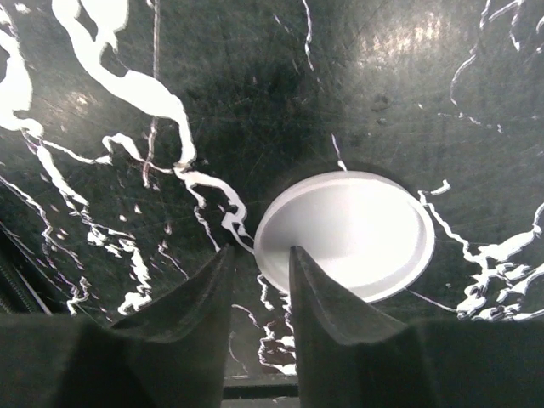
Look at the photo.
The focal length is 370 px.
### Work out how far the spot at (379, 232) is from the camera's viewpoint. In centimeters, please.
13.9 cm.

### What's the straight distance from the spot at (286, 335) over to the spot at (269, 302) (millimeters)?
28 mm.

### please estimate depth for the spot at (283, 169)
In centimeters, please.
12.6 cm.

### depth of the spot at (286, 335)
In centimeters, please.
18.7 cm.

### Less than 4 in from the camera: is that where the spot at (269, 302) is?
No.

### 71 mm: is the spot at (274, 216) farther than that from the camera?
Yes.

